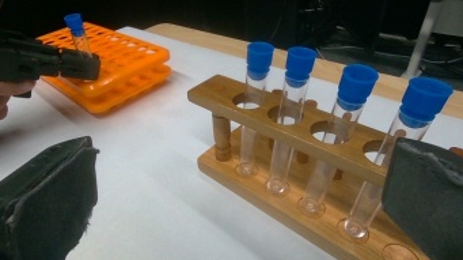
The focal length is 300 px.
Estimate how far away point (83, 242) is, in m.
0.226
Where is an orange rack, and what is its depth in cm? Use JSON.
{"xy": [133, 70], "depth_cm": 35.6}
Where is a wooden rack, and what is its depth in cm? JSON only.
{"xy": [386, 257], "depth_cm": 18.0}
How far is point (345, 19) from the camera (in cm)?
184.3
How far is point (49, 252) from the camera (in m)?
0.067
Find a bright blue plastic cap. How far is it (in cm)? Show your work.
Position in the image: (428, 93)
Opposite edges: (417, 119), (434, 79)
Apparent size = √((434 − 417)² + (119 − 79)²) = 43 px
True size ≈ 1.9 cm
Depth = focal length × true size / apparent size = 300 × 1.9 / 43 = 13.3 cm
